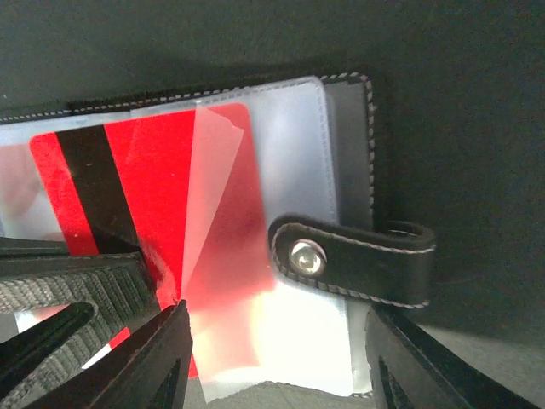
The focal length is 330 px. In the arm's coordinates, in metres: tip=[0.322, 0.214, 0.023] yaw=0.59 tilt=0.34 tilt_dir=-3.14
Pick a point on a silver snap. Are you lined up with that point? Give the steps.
Silver snap: pixel (307, 256)
Spot straight below the gripper: (288, 302)
Offset right in the picture ≈ 0.008 m
Offset up in the picture ≈ 0.021 m
Picture right, in the arm's axes = (cos(yaw), sin(yaw)) = (cos(0.59), sin(0.59)) = (0.831, 0.556)
Picture up, in the arm's axes = (-sin(yaw), cos(yaw)) = (-0.556, 0.831)
Move = offset right · picture right + offset up · picture up = 0.008 · (0.831, 0.556) + 0.021 · (-0.556, 0.831) = (-0.005, 0.022) m
Target = tip + move = (0.322, 0.214) + (-0.005, 0.022) = (0.317, 0.236) m
Length of the move = √((-0.005)² + 0.022²) = 0.023 m
Lined up (within 0.02 m)? 0.023 ≥ 0.02, so no
